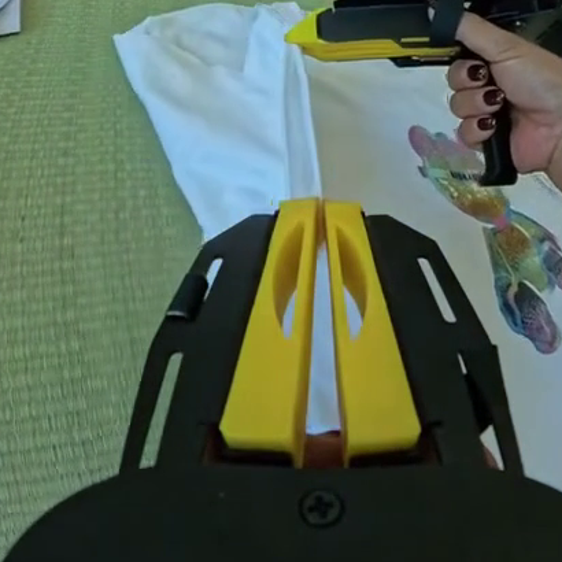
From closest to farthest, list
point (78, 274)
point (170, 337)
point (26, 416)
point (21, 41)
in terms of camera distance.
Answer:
point (170, 337) → point (26, 416) → point (78, 274) → point (21, 41)

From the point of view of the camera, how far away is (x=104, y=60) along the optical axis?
1.104ft

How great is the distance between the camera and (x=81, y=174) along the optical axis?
0.283 m

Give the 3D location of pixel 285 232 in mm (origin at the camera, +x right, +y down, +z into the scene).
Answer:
(1, -14, 106)

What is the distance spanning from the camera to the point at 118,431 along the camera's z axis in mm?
221

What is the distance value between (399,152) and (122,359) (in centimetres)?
34.6

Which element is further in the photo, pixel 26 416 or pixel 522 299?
pixel 522 299

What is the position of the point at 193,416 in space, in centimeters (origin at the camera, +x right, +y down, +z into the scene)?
(-1.6, 2.5, 7.0)

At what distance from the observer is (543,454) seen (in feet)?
0.929

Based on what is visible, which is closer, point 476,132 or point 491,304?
point 476,132

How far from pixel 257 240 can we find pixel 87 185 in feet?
0.787

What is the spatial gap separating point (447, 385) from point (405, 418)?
0.036 ft

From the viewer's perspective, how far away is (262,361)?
78 millimetres

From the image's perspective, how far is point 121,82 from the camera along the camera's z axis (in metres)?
0.333

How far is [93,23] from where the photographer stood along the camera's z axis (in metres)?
0.354

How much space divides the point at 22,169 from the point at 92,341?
155 mm

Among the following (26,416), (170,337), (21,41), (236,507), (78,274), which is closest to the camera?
(236,507)

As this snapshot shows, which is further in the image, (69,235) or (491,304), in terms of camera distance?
(491,304)

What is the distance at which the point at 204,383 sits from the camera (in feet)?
0.245

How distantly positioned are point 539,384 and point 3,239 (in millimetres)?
478

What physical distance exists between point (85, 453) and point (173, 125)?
26.2 centimetres

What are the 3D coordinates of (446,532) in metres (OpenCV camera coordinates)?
(0.023, 0.038, 0.047)

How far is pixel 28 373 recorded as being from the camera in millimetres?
216
